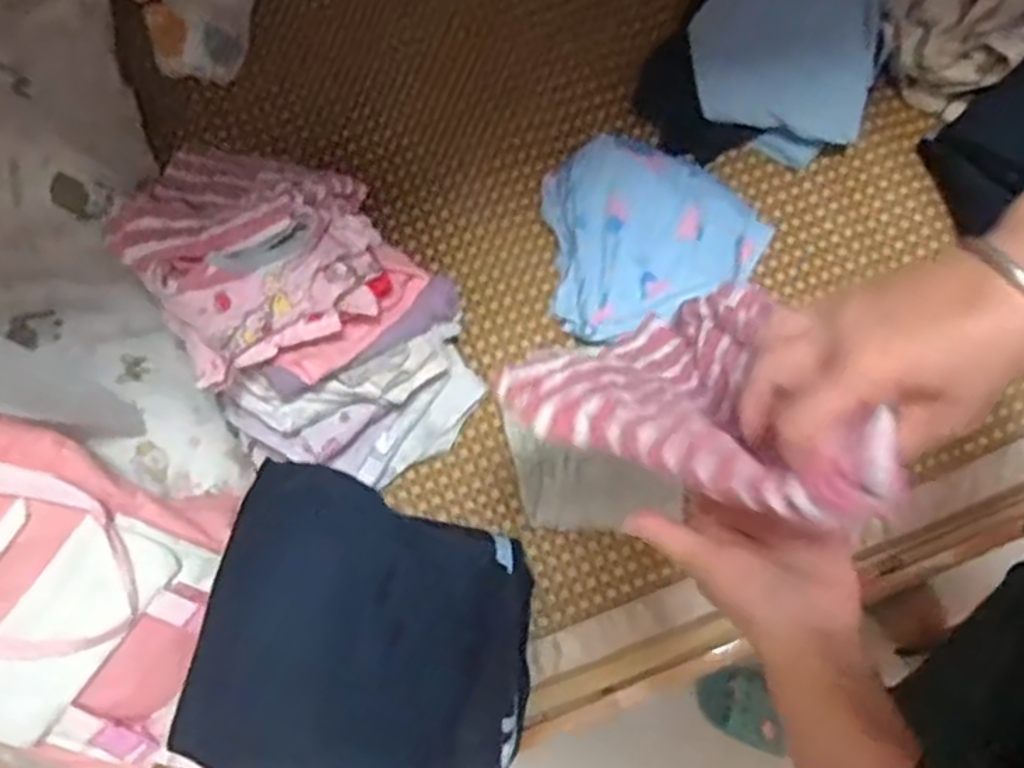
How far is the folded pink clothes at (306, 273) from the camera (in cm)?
76.4
